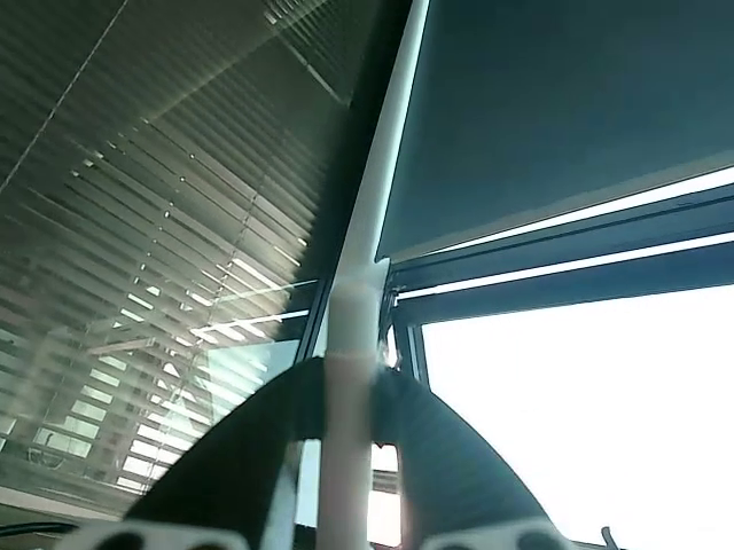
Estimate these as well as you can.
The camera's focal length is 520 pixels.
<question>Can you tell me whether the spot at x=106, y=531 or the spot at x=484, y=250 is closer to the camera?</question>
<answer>the spot at x=106, y=531</answer>
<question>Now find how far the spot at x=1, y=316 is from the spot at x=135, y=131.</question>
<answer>12.0 inches</answer>
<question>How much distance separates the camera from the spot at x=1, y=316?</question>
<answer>24.0 inches</answer>
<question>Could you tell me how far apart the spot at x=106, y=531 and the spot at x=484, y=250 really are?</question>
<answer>36.9 inches</answer>
